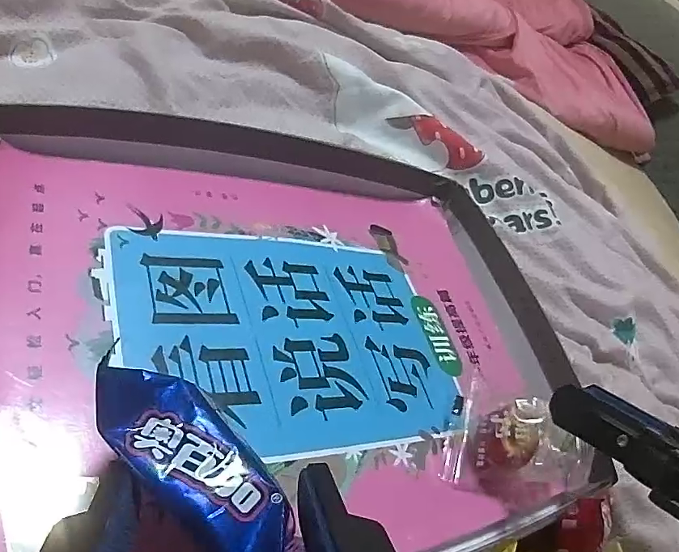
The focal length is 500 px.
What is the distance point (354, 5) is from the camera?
66.8 centimetres

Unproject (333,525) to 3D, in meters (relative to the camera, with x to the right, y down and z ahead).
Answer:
(0.001, 0.047, 0.087)

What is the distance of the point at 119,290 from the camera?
0.190 metres

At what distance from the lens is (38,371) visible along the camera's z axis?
0.149 metres

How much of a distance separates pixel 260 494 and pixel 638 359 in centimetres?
41.7

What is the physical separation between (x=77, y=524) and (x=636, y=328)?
18.78 inches

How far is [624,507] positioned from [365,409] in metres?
0.199

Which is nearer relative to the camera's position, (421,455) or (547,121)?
(421,455)

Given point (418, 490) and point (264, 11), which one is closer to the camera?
point (418, 490)

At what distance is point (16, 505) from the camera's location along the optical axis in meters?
0.115

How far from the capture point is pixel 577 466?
0.222 metres

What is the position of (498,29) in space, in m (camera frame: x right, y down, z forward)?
(0.351, -0.508, 0.910)

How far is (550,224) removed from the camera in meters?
0.417

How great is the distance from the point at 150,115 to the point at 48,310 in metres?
0.120

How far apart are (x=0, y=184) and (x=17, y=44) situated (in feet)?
0.514

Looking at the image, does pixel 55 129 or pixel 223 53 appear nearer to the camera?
pixel 55 129

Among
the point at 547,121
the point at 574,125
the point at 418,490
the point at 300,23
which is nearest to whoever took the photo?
the point at 418,490

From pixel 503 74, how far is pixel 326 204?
816mm

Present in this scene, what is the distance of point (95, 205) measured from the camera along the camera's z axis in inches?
8.38

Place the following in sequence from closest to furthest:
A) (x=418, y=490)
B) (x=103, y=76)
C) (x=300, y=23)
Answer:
(x=418, y=490) < (x=103, y=76) < (x=300, y=23)

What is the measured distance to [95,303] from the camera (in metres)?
0.180

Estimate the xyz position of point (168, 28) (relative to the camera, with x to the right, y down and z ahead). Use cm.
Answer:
(-12.2, -20.2, 34.7)

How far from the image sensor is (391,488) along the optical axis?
0.631ft
